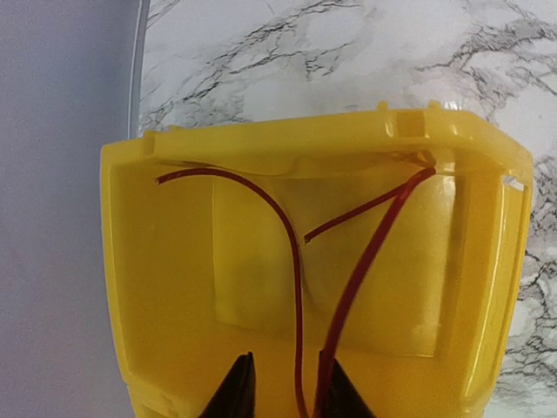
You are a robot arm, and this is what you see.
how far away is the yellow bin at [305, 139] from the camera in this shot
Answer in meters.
0.079 m
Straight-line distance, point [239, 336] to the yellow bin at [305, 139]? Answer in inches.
5.4 in
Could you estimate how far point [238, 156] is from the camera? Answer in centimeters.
9.1 cm
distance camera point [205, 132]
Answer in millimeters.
91 mm
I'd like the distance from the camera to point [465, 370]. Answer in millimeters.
94 mm
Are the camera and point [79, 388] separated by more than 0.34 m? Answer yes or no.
No
